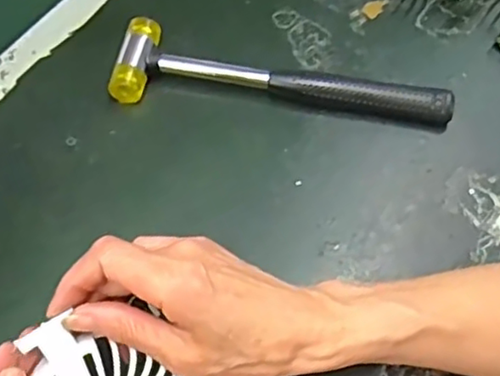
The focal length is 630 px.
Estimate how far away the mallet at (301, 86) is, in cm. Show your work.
Edge pixels: (111, 73), (455, 98)
Physical size ≈ 24.6 cm
Size in pixels = √((455 − 111)² + (98 − 73)²) = 345 px
Depth = focal length × physical size / size in pixels = 630 × 24.6 / 345 = 44.9 cm
